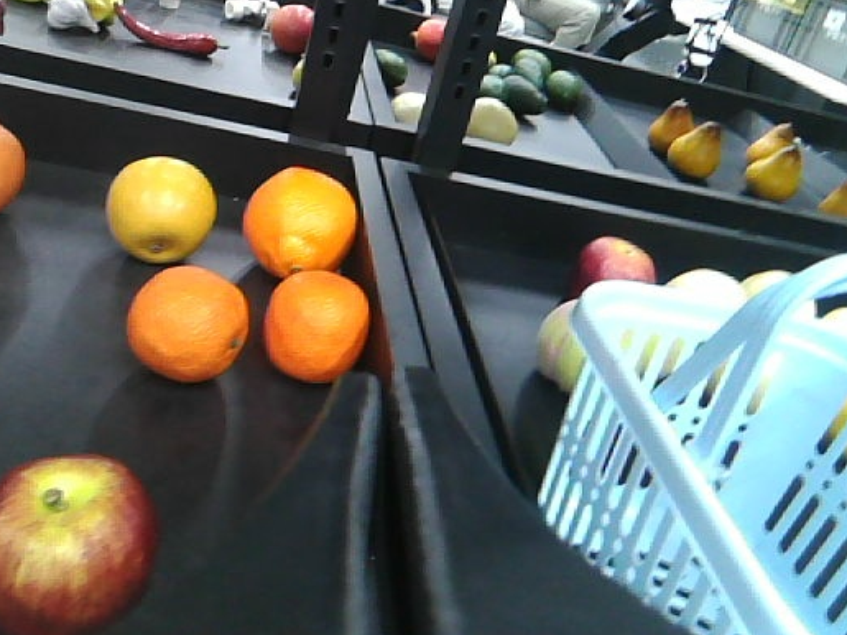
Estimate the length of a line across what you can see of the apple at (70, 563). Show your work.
Real size: about 7.2 cm
Endpoints: (12, 470), (106, 619)
Apparent size = sqrt((106 - 12)^2 + (619 - 470)^2) = 176 px
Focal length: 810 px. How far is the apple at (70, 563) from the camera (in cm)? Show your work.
Depth = focal length * real size / apparent size = 810 * 7.2 / 176 = 33.1 cm
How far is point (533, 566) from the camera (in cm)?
7.2
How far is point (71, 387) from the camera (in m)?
0.50
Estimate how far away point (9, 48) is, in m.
0.83
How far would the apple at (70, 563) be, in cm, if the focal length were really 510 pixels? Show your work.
Depth = focal length * real size / apparent size = 510 * 7.2 / 176 = 20.9 cm
